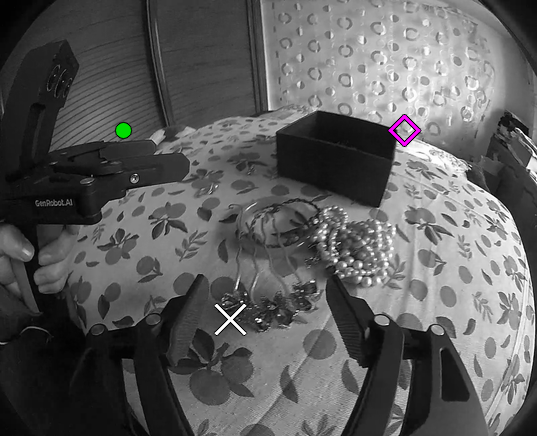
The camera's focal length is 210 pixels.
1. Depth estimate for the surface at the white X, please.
5.1in.
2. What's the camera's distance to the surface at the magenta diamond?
60.3in.
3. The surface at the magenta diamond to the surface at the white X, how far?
86.2in.
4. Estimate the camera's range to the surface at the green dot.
24.9in.
